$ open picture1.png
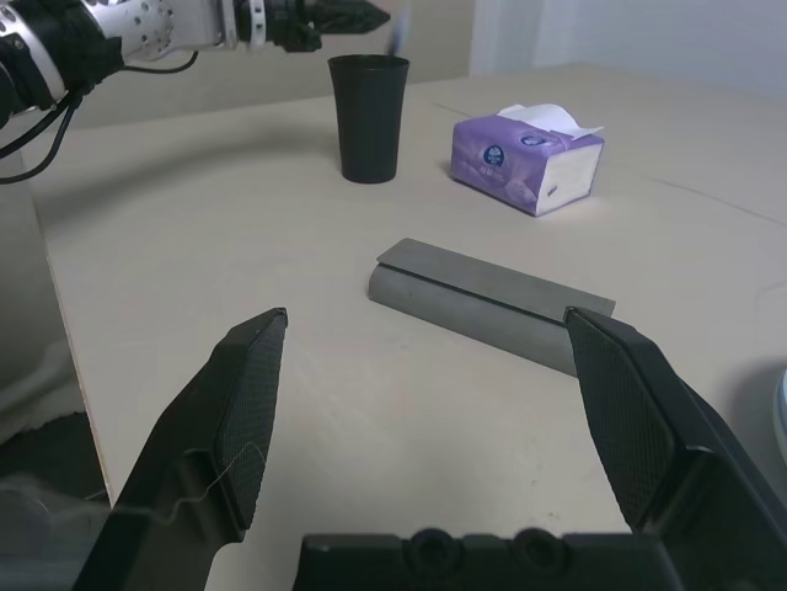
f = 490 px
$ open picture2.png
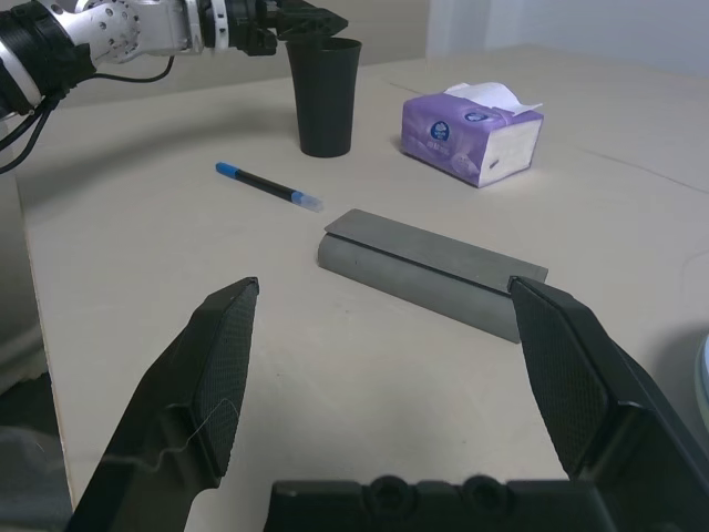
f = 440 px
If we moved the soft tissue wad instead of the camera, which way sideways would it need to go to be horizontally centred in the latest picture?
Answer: left
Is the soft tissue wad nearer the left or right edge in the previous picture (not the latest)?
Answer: right
